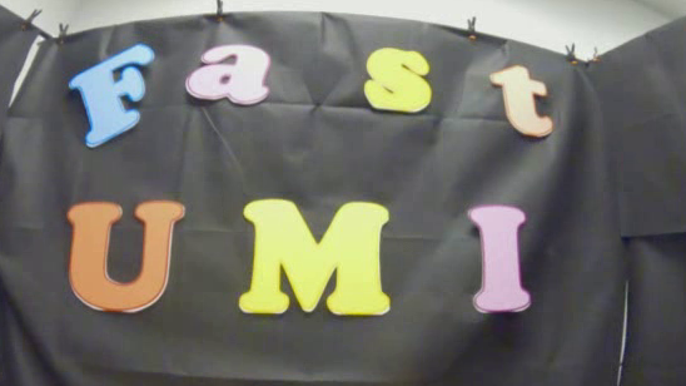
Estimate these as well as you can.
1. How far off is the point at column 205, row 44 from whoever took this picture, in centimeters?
Roughly 112 cm from the viewpoint.
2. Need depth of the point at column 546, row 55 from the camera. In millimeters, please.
The point at column 546, row 55 sits about 1235 mm away.
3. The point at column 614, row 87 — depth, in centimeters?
Looks like 111 cm.
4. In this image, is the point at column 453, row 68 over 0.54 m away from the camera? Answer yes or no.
Yes
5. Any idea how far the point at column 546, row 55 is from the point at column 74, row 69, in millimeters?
That's roughly 1525 mm.
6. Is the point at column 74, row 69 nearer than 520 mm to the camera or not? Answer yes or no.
No
